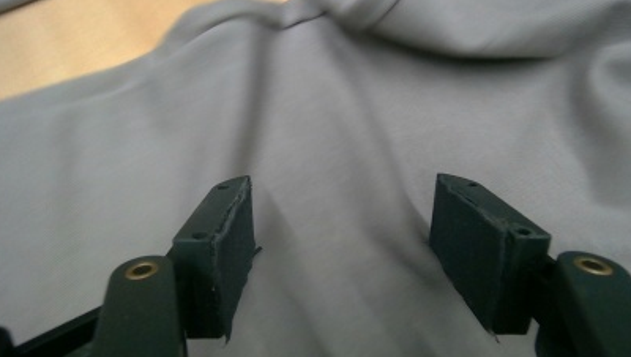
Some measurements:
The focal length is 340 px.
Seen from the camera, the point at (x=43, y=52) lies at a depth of 14.9 cm.
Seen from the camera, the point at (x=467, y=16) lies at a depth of 15.2 cm.
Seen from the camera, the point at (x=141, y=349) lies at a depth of 4.9 cm.
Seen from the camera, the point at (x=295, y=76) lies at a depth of 15.1 cm.
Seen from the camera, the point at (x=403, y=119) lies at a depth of 14.8 cm.
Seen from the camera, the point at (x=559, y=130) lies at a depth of 14.1 cm.
